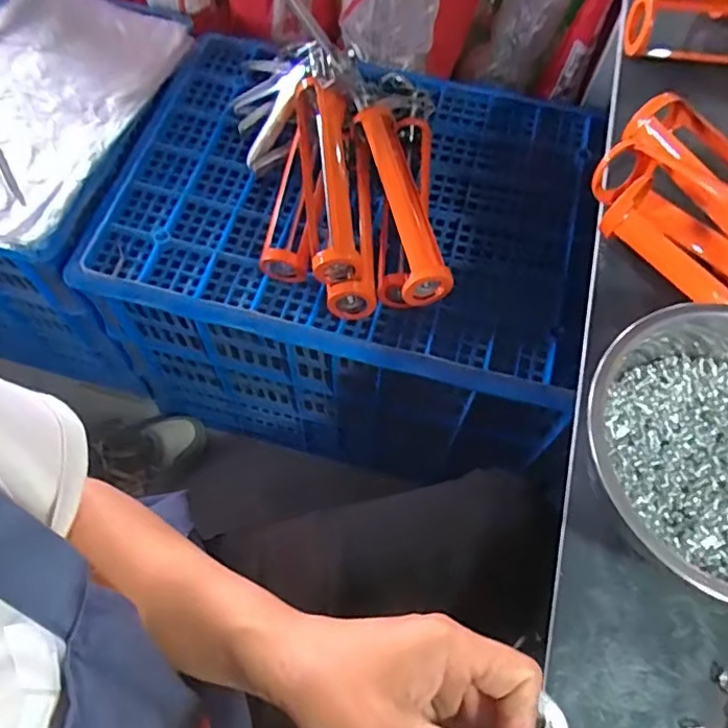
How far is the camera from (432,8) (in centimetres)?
80.6

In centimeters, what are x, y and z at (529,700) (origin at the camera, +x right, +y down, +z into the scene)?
(6.9, 14.1, 23.9)

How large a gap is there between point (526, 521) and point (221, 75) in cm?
76.1

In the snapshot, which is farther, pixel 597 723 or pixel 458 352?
pixel 458 352

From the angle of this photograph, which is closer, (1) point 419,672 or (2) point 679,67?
(1) point 419,672

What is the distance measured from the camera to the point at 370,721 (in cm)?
22.5

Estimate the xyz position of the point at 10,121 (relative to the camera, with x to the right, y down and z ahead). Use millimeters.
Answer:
(-488, -333, 850)

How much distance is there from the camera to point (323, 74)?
71.8cm

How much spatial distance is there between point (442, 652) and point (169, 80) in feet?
2.712

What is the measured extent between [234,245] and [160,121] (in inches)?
8.98

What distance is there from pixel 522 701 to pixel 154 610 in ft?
0.591

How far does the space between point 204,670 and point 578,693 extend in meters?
0.221

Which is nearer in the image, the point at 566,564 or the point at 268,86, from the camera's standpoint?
the point at 566,564

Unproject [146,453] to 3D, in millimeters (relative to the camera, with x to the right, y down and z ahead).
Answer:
(-349, 147, 952)

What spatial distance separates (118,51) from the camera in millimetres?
952

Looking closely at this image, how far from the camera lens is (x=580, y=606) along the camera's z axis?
0.368 m

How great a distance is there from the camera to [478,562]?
0.480m

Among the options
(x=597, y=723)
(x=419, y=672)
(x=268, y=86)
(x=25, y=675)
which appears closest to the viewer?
(x=25, y=675)

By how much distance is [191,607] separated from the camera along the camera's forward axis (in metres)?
0.283

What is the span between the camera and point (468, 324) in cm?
69.1

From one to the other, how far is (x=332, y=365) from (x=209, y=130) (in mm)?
380

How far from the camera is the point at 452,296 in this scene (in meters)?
0.705

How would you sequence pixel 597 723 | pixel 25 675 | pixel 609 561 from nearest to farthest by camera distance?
pixel 25 675 < pixel 597 723 < pixel 609 561
